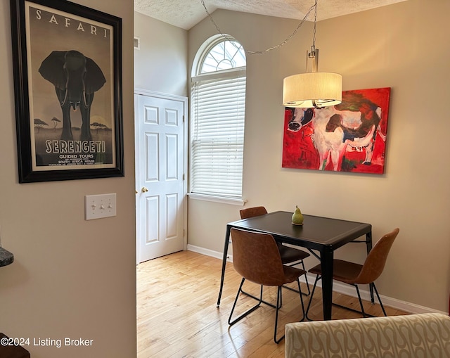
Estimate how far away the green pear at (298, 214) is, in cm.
283.0
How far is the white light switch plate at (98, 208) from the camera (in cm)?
161.5
